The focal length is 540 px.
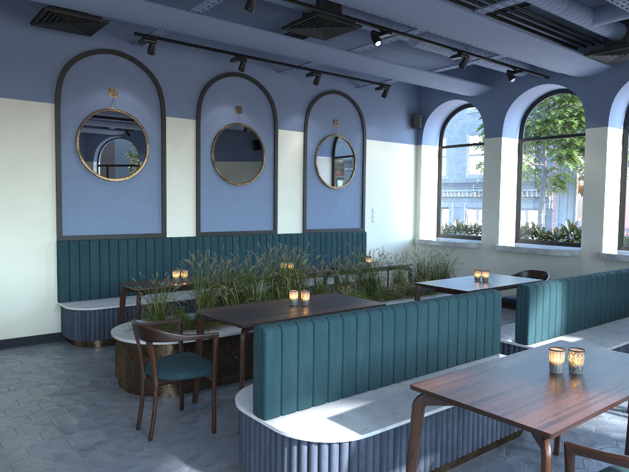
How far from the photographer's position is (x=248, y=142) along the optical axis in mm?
7650

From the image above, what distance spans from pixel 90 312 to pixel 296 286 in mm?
2285

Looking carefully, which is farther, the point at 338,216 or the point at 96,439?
the point at 338,216

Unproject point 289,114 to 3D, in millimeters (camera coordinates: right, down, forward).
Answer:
(-378, -1807, 8073)

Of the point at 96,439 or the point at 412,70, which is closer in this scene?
the point at 96,439

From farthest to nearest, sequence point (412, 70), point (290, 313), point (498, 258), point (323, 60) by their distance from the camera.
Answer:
point (498, 258) → point (412, 70) → point (323, 60) → point (290, 313)

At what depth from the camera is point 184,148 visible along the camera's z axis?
7.07m

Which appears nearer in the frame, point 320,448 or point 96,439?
point 320,448

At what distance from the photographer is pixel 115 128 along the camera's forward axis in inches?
255

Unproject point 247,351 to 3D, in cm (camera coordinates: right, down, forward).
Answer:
(-61, 104, 490)

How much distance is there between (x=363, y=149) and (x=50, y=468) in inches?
270

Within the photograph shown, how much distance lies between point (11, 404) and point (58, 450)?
107 cm

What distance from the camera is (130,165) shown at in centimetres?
663

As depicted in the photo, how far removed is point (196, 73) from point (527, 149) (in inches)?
208

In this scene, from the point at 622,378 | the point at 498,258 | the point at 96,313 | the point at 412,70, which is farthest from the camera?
the point at 498,258

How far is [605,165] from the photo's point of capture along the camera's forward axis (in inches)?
289

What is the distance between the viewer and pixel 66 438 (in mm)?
3683

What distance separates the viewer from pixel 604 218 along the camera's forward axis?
7.38m

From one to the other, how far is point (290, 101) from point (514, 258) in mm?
4182

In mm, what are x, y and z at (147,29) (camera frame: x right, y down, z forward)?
(-2052, -2533, 6677)

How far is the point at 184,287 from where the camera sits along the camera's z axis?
579cm

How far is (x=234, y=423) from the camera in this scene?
3.96 meters

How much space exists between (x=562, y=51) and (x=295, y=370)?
5.46 meters
